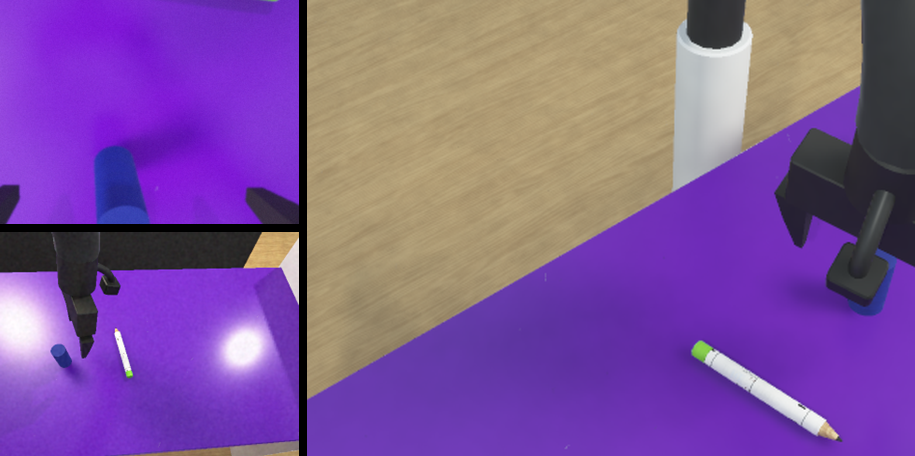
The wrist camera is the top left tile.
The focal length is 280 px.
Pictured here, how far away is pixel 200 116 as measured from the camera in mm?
222

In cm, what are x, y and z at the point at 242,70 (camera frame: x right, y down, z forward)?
(6.8, -3.1, 21.2)

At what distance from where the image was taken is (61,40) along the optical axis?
17.3 cm

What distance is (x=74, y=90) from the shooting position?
0.623ft

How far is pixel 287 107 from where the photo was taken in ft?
0.771

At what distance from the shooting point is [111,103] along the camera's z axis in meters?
0.200

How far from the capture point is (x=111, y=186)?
177 millimetres

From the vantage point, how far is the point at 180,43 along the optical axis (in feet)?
0.629

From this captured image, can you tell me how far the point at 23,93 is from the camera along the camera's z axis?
0.600ft

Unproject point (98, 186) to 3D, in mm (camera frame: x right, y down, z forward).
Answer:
(-35, 51, 187)

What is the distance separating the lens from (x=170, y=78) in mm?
202
